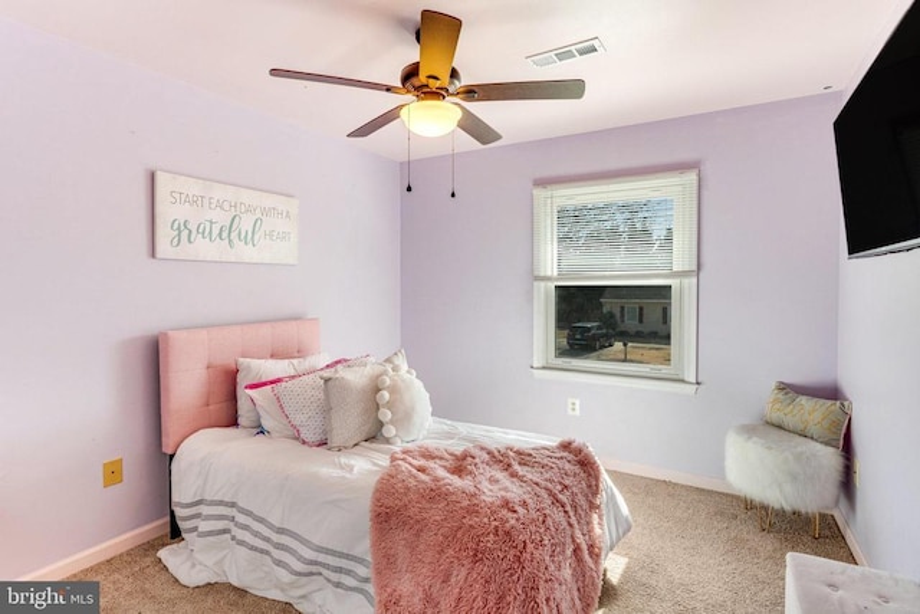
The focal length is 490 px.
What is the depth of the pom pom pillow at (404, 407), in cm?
250.2
